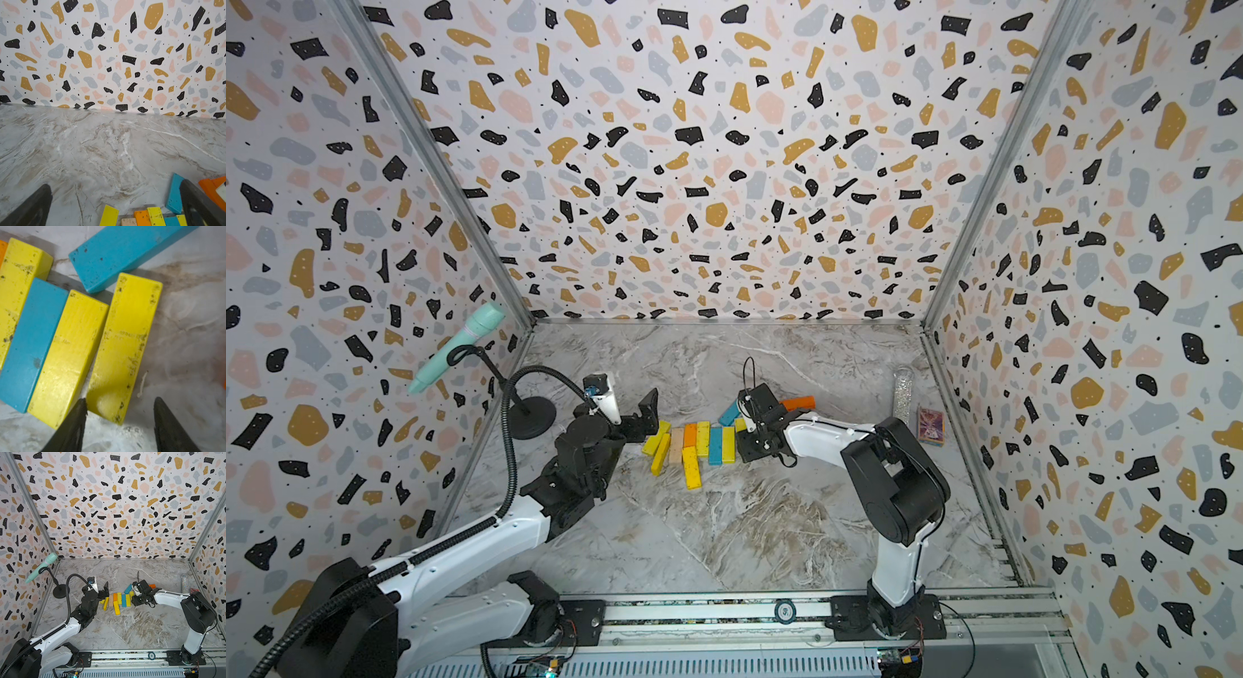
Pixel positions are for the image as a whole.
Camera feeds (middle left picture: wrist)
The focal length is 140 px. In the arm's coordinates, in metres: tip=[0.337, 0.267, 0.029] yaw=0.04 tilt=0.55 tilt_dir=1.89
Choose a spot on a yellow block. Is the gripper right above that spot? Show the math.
Yellow block: pixel (124, 341)
Going straight down, the gripper lands at: (121, 406)
Gap right in the picture ≈ 0.003 m
Gap up in the picture ≈ 0.040 m
Picture right, in the arm's axes = (cos(yaw), sin(yaw)) = (cos(0.04), sin(0.04)) = (0.999, 0.040)
Picture up, in the arm's axes = (-sin(yaw), cos(yaw)) = (-0.040, 0.999)
Move = gap right · picture right + gap up · picture up = 0.003 · (0.999, 0.040) + 0.040 · (-0.040, 0.999) = (0.001, 0.040) m
Target = tip + move = (0.337, 0.267) + (0.001, 0.040) = (0.338, 0.307) m
Distance to move = √(0.001² + 0.040²) = 0.040 m
Lined up (within 0.02 m)? 0.040 ≥ 0.02, so no
